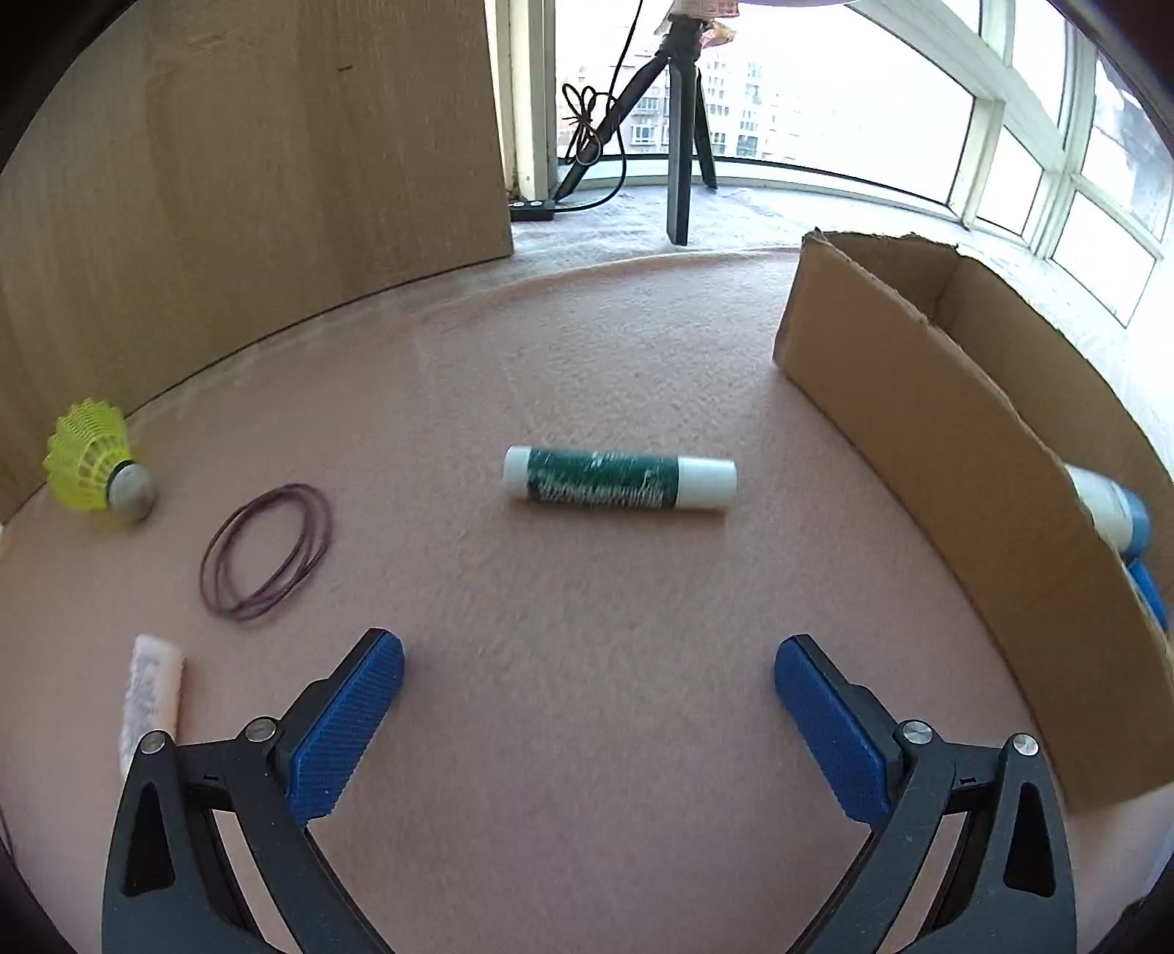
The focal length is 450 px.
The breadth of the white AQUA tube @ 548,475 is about 1.6 cm.
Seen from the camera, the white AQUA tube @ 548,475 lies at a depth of 13.2 cm.
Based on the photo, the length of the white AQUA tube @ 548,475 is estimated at 6.9 cm.
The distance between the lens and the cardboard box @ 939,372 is 10.4 cm.
